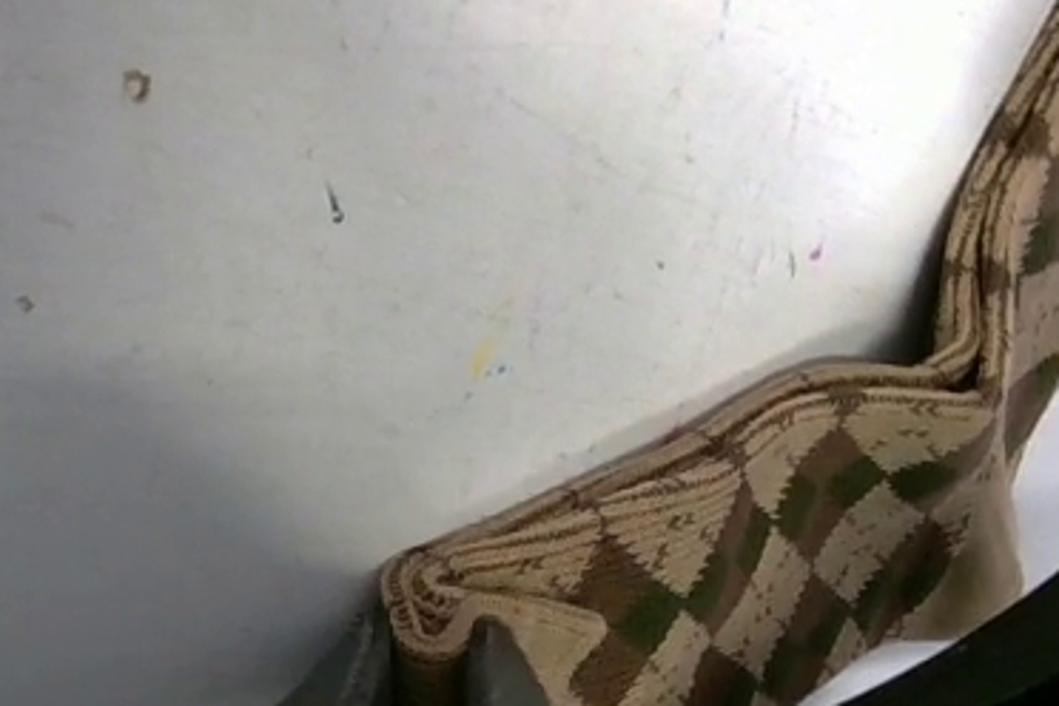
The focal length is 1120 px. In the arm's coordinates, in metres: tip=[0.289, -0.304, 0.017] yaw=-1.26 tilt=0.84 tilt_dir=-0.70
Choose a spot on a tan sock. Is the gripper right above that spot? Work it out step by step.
Tan sock: pixel (698, 579)
Going straight down, the gripper lands at: (428, 638)
Offset right in the image ≈ 0.055 m
Offset up in the image ≈ -0.011 m, after correcting for the viewing angle (in raw pixels, the point is above the landing spot)
Image right, in the arm's axes = (cos(yaw), sin(yaw)) = (cos(-1.26), sin(-1.26)) = (0.306, -0.952)
Image up, in the arm's axes = (-sin(yaw), cos(yaw)) = (0.952, 0.306)
Move = offset right × image right + offset up × image up = 0.055 × (0.306, -0.952) + (-0.011) × (0.952, 0.306) = (0.006, -0.056) m
Goal = tip + move = (0.289, -0.304) + (0.006, -0.056) = (0.295, -0.360) m
Length of the move = √(0.006² + (-0.056)²) = 0.056 m
Lined up (within 0.02 m)? 0.056 ≥ 0.02, so no
